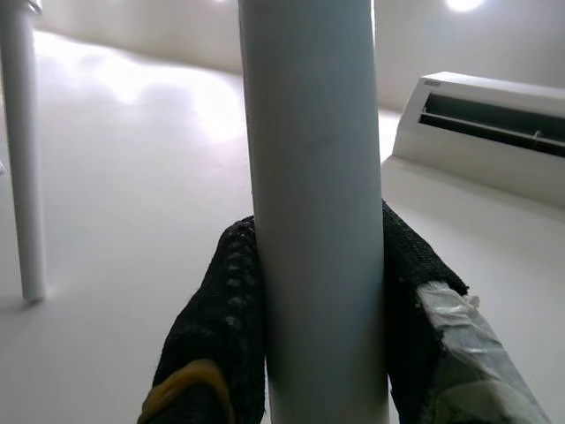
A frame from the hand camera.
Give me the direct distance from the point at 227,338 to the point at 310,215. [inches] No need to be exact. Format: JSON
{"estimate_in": 1}

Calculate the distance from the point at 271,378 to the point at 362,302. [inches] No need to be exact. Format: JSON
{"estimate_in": 1}

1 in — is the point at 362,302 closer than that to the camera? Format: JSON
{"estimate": false}

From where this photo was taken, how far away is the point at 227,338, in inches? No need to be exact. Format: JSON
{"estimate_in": 2}

